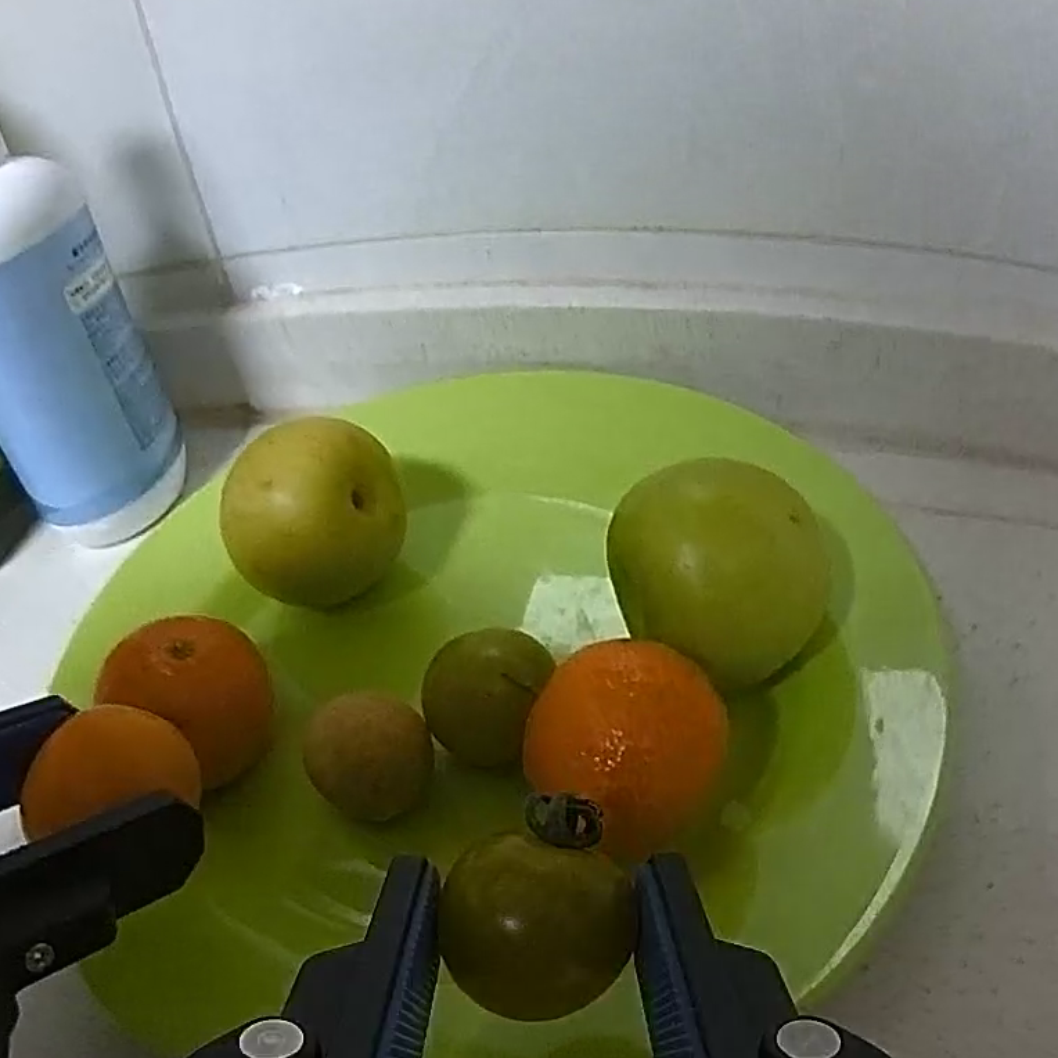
### Any idea how wide the brown round fruit @ 366,749 is?
2.7 centimeters

### What's the length of the vector from the soap bottle @ 11,274 to the orange @ 195,675?
13.6 centimeters

